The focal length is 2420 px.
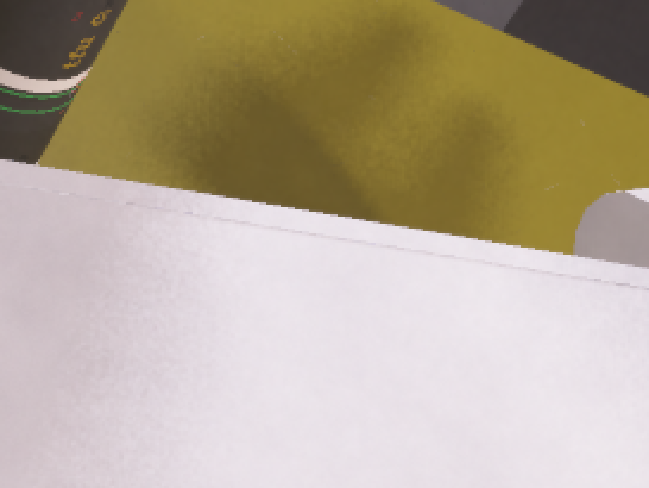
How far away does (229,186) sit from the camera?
41.74 inches

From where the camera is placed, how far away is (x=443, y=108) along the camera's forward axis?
117.7 cm

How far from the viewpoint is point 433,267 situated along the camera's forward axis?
703 millimetres

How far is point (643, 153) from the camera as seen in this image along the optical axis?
4.044ft
